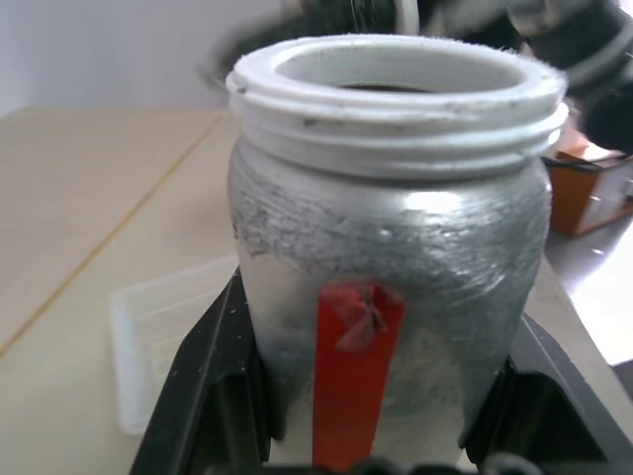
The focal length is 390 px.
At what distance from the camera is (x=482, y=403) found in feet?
0.209

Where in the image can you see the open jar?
(390, 248)

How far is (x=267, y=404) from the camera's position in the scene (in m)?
0.067

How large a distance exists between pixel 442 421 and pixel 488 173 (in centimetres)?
3.9

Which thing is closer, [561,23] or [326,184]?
[326,184]

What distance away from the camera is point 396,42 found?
0.210 feet

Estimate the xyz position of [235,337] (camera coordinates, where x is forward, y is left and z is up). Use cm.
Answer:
(6.4, 1.3, -1.6)

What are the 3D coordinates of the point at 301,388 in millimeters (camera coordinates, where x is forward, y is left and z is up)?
(59, 2, -23)

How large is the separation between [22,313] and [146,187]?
18.7 centimetres

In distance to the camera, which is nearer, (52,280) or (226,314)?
(226,314)

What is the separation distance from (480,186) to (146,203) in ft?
1.325

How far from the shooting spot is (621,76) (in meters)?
0.249

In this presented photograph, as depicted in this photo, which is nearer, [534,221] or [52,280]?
[534,221]

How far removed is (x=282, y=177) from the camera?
0.053 meters

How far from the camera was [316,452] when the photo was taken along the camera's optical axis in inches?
2.54

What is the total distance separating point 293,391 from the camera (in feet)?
0.199

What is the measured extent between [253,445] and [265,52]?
63 mm

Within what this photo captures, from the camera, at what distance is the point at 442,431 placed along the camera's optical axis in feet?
0.205
